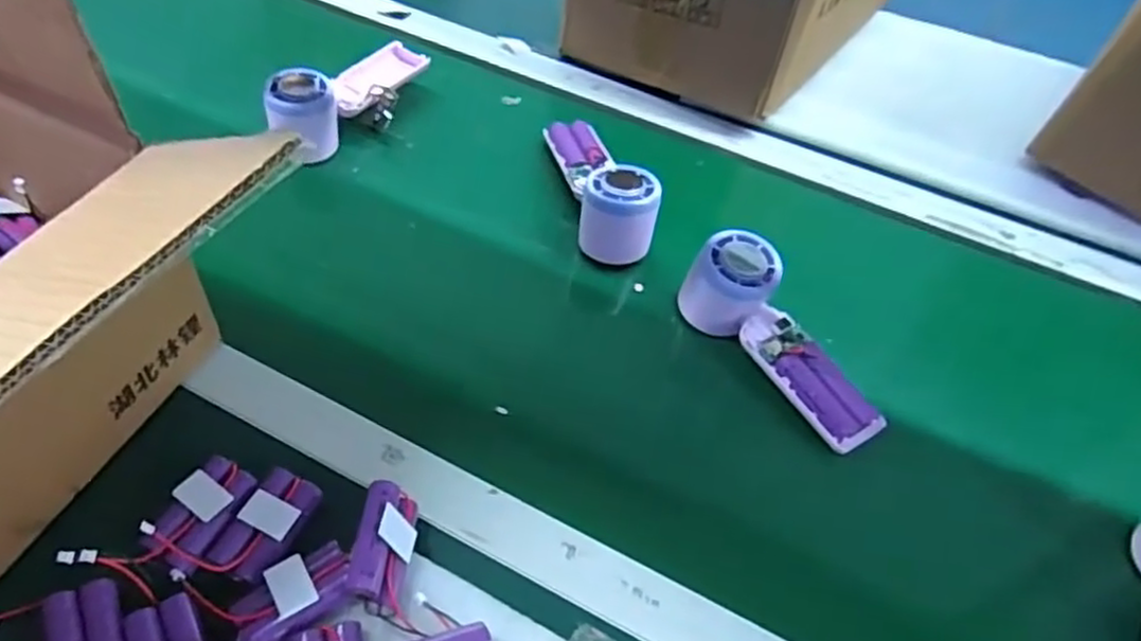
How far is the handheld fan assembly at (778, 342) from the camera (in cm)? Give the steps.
Edge pixels: (695, 257), (886, 425)
Actual span ≈ 17.5 cm
Apparent span = √((886 - 695)² + (425 - 257)²) = 254 px
Focal length ≈ 740 px
Distance = focal length · actual span / apparent span = 740 · 17.5 / 254 = 51.0 cm
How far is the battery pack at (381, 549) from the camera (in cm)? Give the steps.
Edge pixels: (396, 484), (369, 601)
Actual span ≈ 6.5 cm
Apparent span = √((396 - 369)² + (601 - 484)²) = 120 px
Distance = focal length · actual span / apparent span = 740 · 6.5 / 120 = 40.1 cm
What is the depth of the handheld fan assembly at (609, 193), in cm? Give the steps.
Edge pixels: (581, 119), (629, 266)
Actual span ≈ 12.3 cm
Apparent span = √((629 - 581)² + (266 - 119)²) = 155 px
Distance = focal length · actual span / apparent span = 740 · 12.3 / 155 = 58.7 cm
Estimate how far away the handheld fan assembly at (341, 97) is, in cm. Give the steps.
Edge pixels: (263, 107), (429, 65)
Actual span ≈ 14.8 cm
Apparent span = √((429 - 263)² + (107 - 65)²) = 171 px
Distance = focal length · actual span / apparent span = 740 · 14.8 / 171 = 64.0 cm
